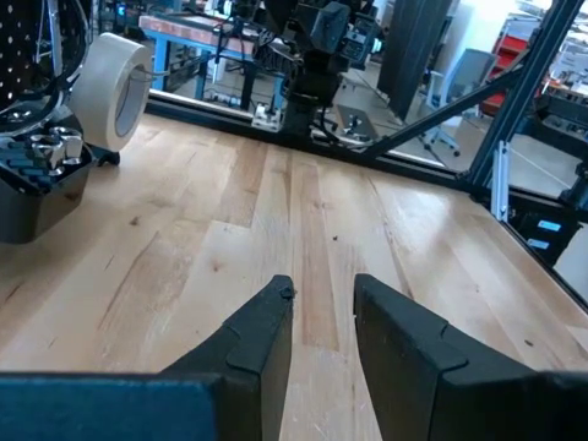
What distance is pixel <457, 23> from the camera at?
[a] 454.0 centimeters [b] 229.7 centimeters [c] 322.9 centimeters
[a]
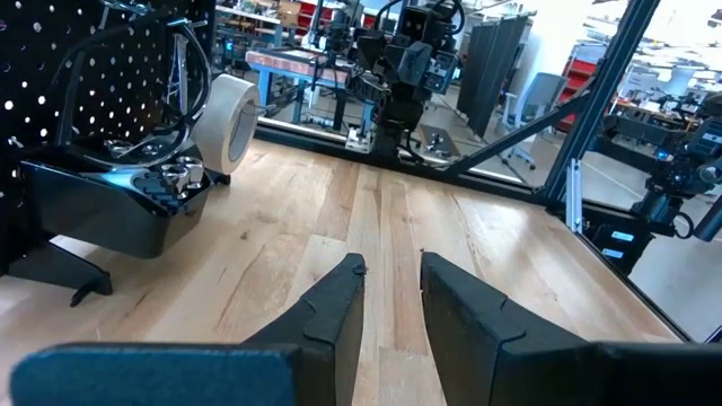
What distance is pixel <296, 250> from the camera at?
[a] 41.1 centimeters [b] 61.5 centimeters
[a]
